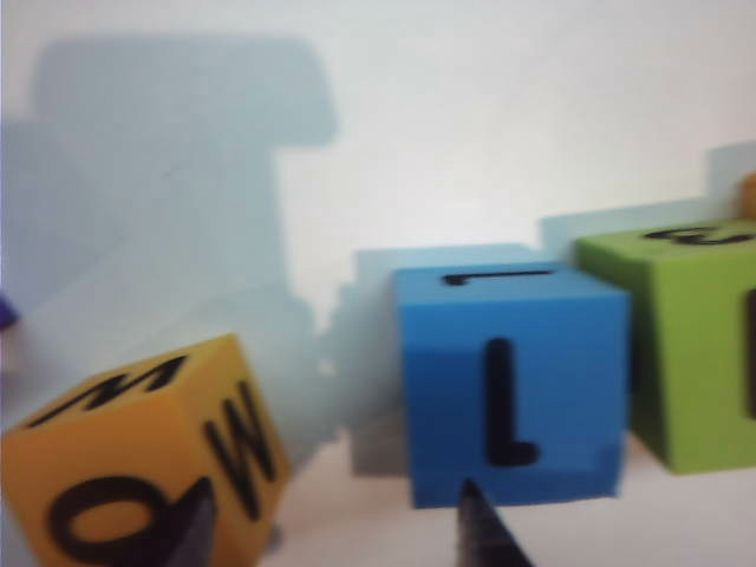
Of the green block @ column 689, row 277 and the blue block @ column 515, row 347, the object located farther from the end-effector's fingertips is the green block.
Horizontal move in the image needed to bring the yellow-orange cube @ column 111, row 451 to the green block @ column 689, row 277: right.
In this shot, the vertical image direction of the yellow-orange cube @ column 111, row 451 with respect to the blue block @ column 515, row 347 is down.
